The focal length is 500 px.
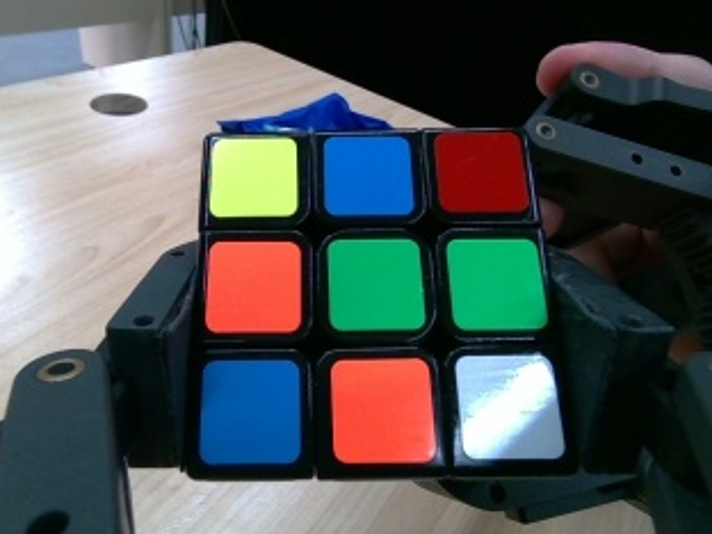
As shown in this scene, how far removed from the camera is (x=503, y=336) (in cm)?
8.8

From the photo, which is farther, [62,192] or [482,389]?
[62,192]

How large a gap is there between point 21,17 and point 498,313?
1743 mm

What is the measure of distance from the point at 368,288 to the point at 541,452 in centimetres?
3.9

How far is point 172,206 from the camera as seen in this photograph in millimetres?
327

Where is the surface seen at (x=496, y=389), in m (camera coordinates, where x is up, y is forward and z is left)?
(-0.020, 0.085, -0.023)

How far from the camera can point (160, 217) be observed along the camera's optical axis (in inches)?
12.42

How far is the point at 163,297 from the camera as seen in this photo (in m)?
0.078

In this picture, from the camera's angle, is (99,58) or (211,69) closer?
(211,69)

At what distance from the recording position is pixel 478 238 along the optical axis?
0.302 feet

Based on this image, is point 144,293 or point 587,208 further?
point 587,208

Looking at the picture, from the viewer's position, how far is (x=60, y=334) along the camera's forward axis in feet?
0.754

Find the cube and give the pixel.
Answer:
[375, 302]

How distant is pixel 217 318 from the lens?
8.5 cm

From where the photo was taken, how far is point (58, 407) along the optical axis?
59mm

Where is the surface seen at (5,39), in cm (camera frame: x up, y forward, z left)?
(68.7, 138.9, 105.5)

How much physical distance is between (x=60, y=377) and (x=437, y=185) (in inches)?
2.76

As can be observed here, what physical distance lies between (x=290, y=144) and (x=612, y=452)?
75 mm
